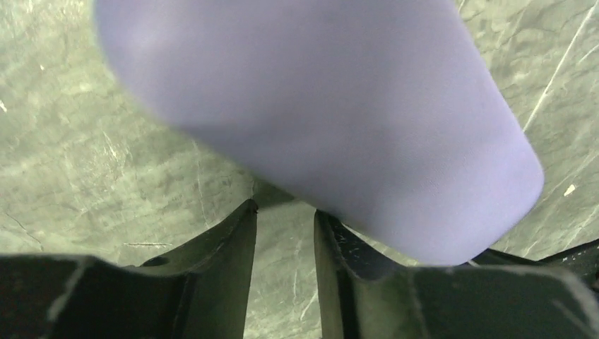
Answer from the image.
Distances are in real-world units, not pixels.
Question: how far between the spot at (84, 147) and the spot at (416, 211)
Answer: 14.4 centimeters.

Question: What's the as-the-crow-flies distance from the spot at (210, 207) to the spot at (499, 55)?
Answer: 16.0 centimeters.

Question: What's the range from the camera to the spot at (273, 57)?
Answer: 11.9 centimeters.

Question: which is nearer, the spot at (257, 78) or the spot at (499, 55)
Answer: The spot at (257, 78).

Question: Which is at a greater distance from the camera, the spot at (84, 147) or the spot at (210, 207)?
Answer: The spot at (210, 207).

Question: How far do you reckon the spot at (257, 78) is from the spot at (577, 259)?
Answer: 33.0 centimeters.

